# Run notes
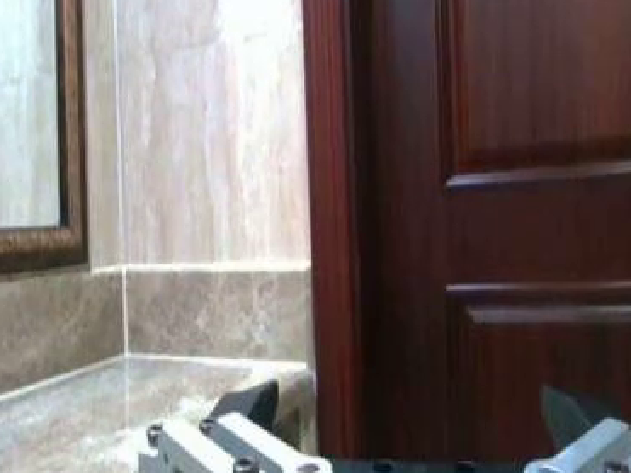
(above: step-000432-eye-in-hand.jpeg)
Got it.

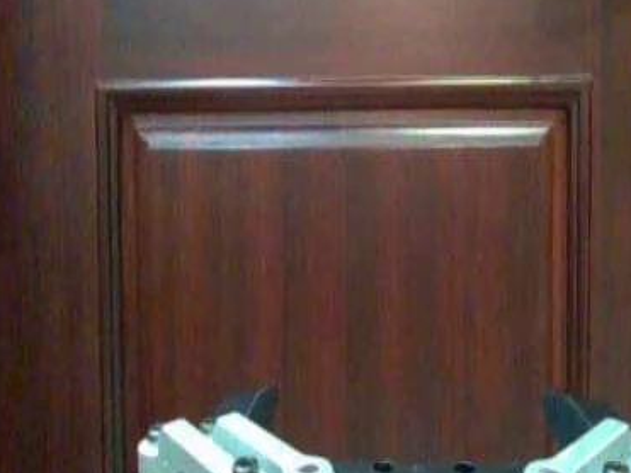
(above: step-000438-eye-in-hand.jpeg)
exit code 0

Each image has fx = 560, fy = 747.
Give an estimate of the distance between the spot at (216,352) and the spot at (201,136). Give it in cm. 15.5
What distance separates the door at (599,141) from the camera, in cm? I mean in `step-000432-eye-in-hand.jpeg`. 83.4
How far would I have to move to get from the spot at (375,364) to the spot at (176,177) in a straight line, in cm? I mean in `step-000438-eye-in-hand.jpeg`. 23.1
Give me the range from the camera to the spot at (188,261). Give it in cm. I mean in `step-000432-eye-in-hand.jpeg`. 109.9
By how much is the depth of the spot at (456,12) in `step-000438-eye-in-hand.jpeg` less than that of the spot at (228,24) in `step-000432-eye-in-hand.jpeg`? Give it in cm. 54.0
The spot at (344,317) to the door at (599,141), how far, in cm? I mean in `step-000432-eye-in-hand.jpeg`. 46.8
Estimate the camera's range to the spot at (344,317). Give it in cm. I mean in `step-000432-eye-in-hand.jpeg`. 94.1
